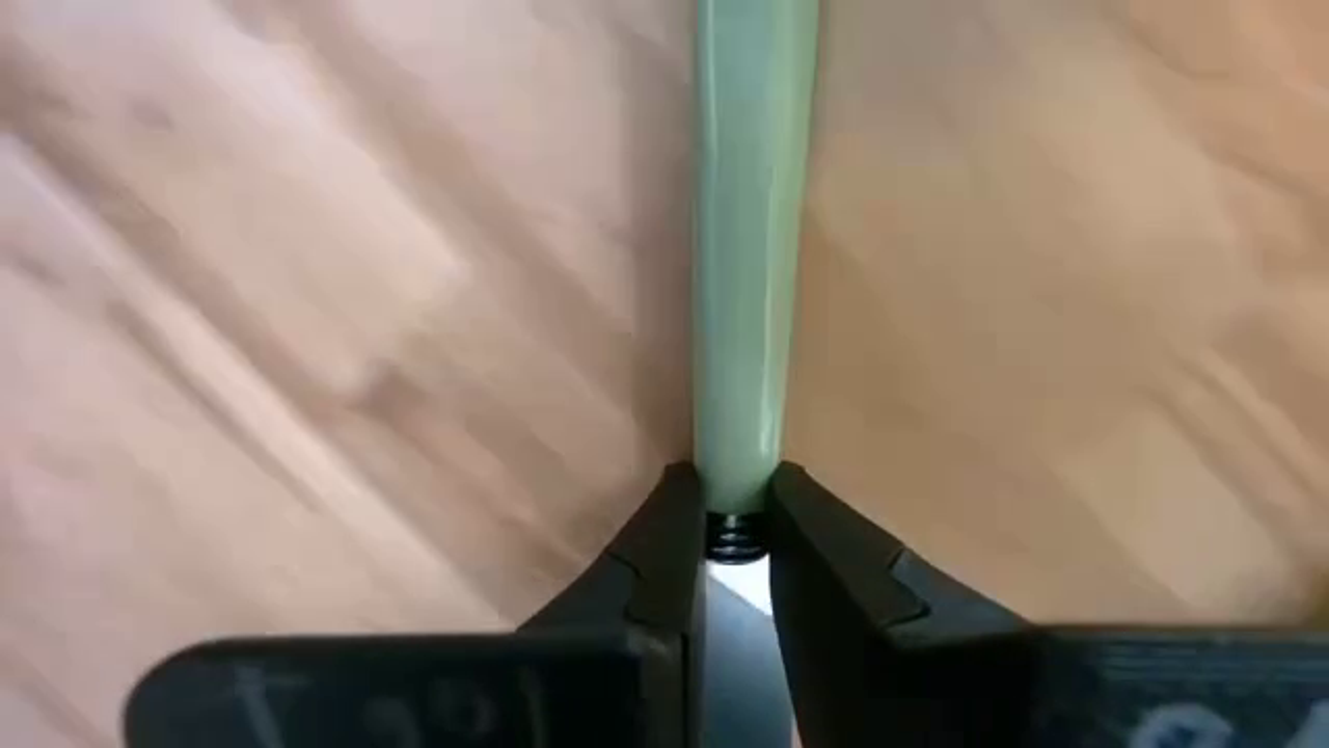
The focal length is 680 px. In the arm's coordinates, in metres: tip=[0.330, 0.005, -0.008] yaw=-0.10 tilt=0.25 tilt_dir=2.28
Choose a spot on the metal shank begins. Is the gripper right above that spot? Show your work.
Metal shank begins: pixel (725, 532)
Where the gripper would land: (742, 487)
Offset right in the image ≈ -0.001 m
Offset up in the image ≈ -0.003 m
Image right, in the arm's axes = (cos(yaw), sin(yaw)) = (cos(-0.10), sin(-0.10)) = (0.995, -0.100)
Image up, in the arm's axes = (-sin(yaw), cos(yaw)) = (0.100, 0.995)
Move = offset right × image right + offset up × image up = -0.001 × (0.995, -0.100) + (-0.003) × (0.100, 0.995) = (-0.001, -0.003) m
Target = tip + move = (0.330, 0.005) + (-0.001, -0.003) = (0.329, 0.002) m
Length of the move = √((-0.001)² + (-0.003)²) = 0.003 m
Lined up (within 0.02 m)? 0.003 < 0.02, so yes
